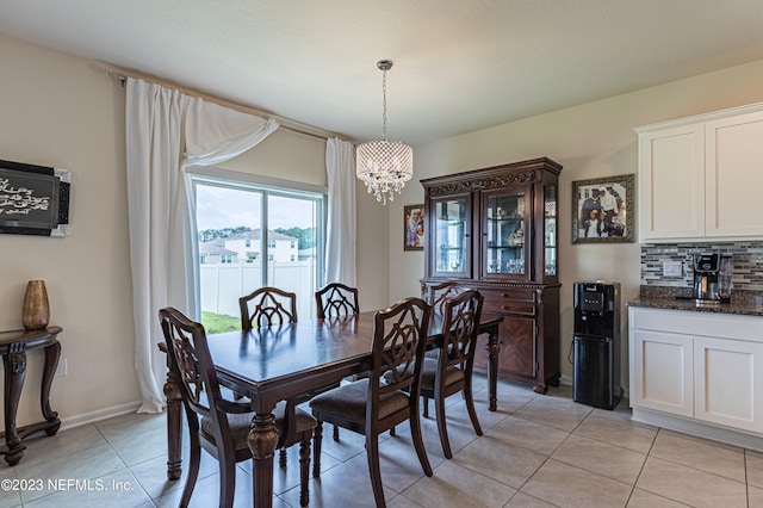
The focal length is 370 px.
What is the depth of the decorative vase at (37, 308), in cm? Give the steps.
Edges: (36, 279), (35, 330)
Real size: about 33.4 cm
Size in the image = sqrt((36 - 35)^2 + (330 - 279)^2) = 51 px
Depth = focal length * real size / size in the image = 370 * 33.4 / 51 = 242.3 cm
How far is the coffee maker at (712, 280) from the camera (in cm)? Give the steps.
Edges: (712, 252), (712, 300)
Real size: about 36.4 cm
Size in the image = 300 - 252 = 48 px
Depth = focal length * real size / size in the image = 370 * 36.4 / 48 = 280.6 cm
